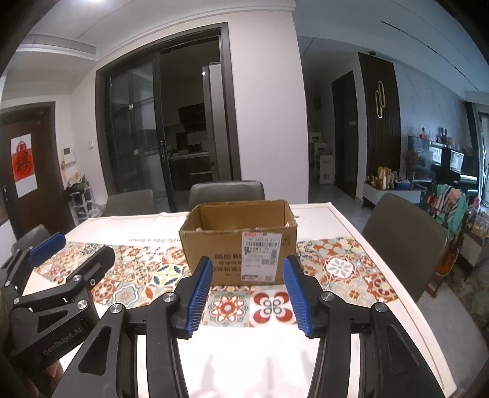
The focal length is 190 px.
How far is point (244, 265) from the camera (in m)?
0.38
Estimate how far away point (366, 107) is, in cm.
186.0
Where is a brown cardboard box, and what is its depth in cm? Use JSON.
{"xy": [219, 224], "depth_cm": 50.4}
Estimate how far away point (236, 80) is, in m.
1.28
